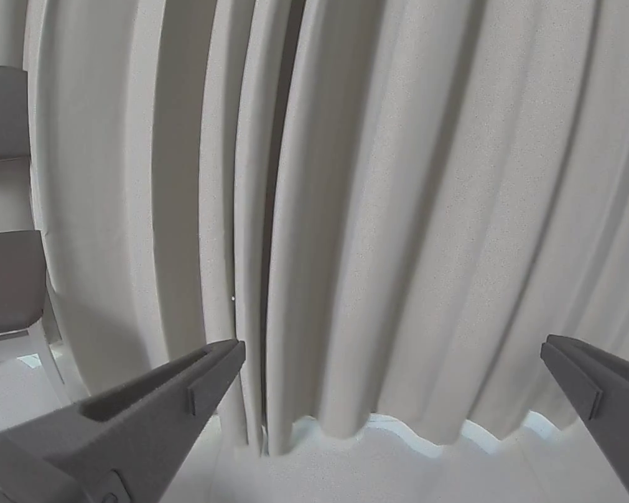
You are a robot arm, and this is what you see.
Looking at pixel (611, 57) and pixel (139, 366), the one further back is pixel (139, 366).
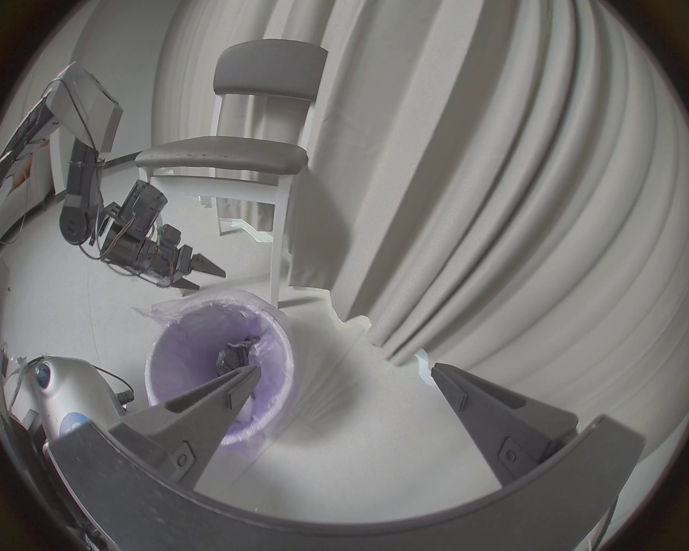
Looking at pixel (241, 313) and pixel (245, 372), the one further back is pixel (241, 313).
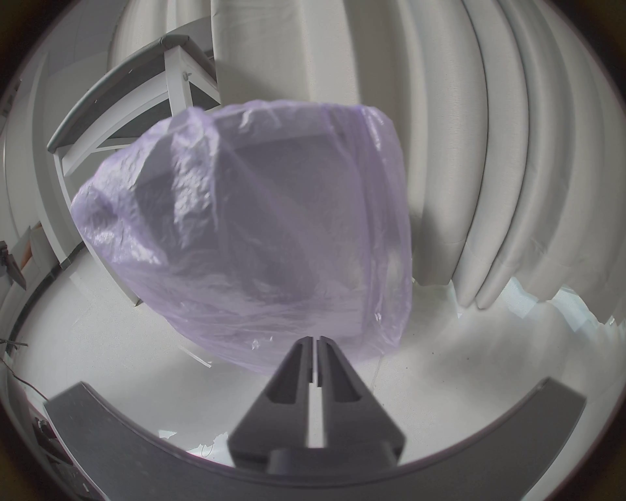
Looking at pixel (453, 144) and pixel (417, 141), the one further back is pixel (417, 141).
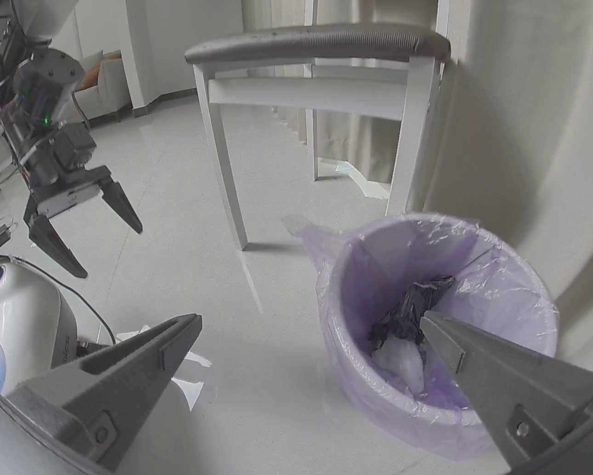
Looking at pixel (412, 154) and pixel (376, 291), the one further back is pixel (376, 291).
